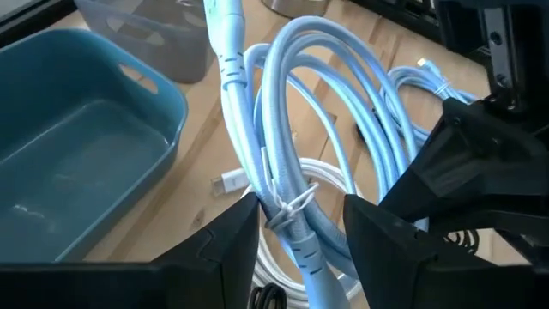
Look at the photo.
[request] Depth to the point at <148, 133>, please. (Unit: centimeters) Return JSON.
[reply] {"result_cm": 28.7}
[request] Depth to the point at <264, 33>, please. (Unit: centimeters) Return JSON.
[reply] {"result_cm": 42.1}
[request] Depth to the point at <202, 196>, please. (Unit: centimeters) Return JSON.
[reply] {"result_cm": 27.3}
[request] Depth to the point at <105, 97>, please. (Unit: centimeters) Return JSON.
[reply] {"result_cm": 28.9}
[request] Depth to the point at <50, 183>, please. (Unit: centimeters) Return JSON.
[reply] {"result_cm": 24.4}
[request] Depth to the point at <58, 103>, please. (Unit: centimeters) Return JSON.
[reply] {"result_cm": 26.5}
